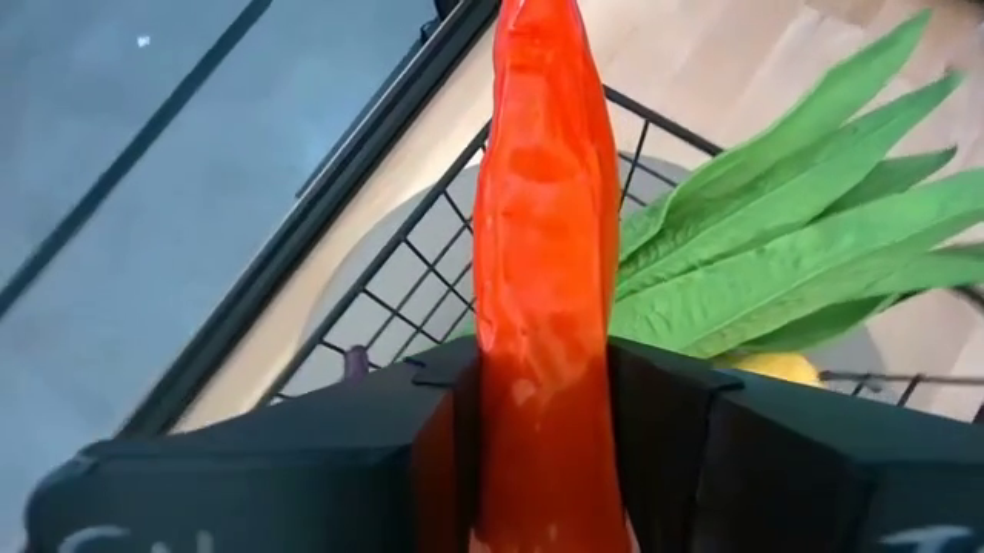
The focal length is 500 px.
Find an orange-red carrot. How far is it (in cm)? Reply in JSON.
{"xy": [551, 512], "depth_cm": 8.3}
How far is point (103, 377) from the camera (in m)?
1.129
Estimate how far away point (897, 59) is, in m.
0.172
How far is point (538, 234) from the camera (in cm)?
8.9
